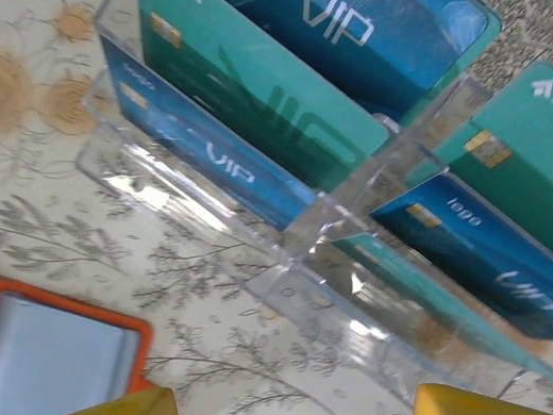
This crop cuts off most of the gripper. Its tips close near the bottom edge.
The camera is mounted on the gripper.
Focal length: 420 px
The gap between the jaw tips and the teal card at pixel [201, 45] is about 106 mm.
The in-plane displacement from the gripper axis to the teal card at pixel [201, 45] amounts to 28 mm left and 74 mm up.
